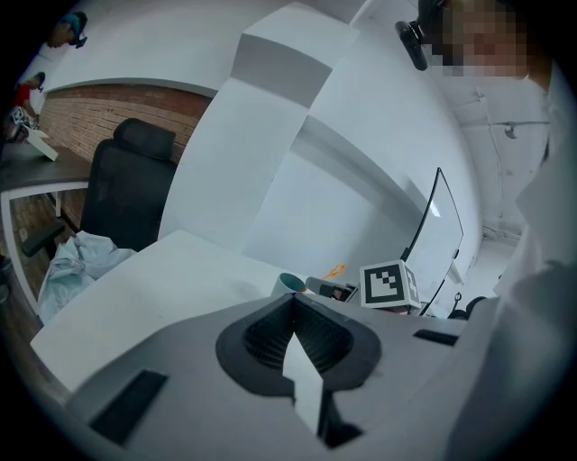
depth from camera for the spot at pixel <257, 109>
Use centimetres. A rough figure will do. 45 centimetres
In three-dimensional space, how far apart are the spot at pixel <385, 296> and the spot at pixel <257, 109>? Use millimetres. 709 millimetres
